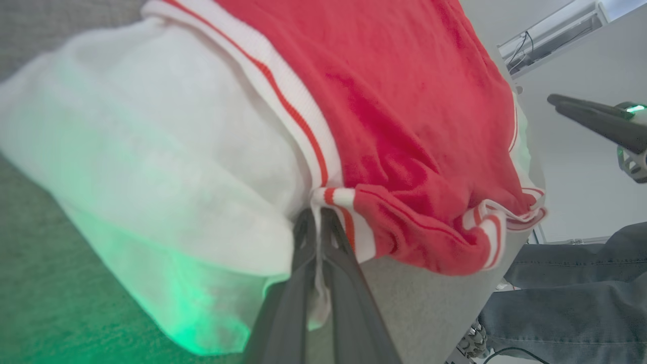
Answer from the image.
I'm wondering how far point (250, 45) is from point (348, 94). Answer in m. Roughly 0.050m.
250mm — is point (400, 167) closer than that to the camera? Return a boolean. True
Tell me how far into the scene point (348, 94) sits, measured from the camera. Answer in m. Roughly 0.122m.
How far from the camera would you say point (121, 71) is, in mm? Roughly 71mm.
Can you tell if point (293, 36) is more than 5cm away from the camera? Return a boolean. True
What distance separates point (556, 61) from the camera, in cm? Roughly 104.7cm.
